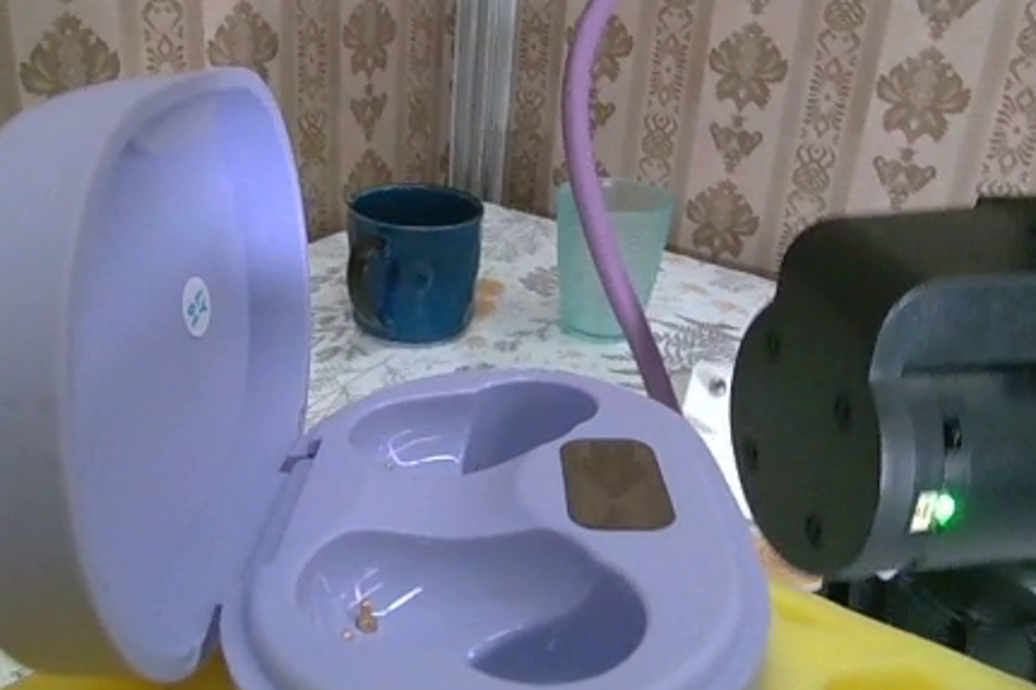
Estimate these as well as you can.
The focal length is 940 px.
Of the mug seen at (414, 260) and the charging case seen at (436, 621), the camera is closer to the charging case.
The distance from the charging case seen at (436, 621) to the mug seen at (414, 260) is 51.9 cm.
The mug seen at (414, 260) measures 8.2 cm across.
